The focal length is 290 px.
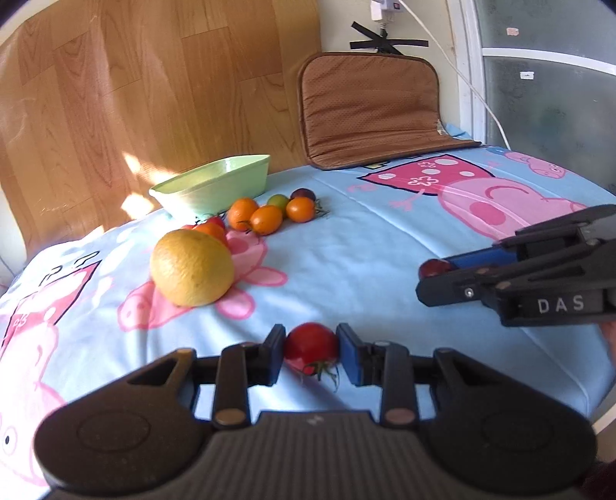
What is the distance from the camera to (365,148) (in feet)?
1.820

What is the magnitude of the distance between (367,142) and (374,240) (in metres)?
0.411

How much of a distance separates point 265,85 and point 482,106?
1.841 ft

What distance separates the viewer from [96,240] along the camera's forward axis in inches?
16.37

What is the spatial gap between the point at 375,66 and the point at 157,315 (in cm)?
62.1

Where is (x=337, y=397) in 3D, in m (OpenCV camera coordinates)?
(0.012, 0.070, 0.140)

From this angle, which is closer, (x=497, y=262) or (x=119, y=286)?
(x=497, y=262)

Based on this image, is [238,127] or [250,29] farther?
[238,127]

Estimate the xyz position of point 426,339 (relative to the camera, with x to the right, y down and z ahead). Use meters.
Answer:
(0.067, 0.046, 0.161)

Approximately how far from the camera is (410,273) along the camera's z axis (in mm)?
212

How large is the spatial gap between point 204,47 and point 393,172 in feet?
1.341

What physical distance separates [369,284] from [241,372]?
0.142 m

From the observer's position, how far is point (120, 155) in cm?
43.6

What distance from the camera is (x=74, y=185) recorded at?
0.418 m

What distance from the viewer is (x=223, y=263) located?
205 mm

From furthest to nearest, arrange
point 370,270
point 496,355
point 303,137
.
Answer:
point 303,137 → point 370,270 → point 496,355

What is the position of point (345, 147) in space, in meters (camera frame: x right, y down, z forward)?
(0.065, -0.249, 0.575)

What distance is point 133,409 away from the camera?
0.053m

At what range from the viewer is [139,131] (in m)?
0.427

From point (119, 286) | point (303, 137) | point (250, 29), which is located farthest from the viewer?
point (303, 137)

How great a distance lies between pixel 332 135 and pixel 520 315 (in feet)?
1.824

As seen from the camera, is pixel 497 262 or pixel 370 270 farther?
pixel 370 270

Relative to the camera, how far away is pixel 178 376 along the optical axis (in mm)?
74
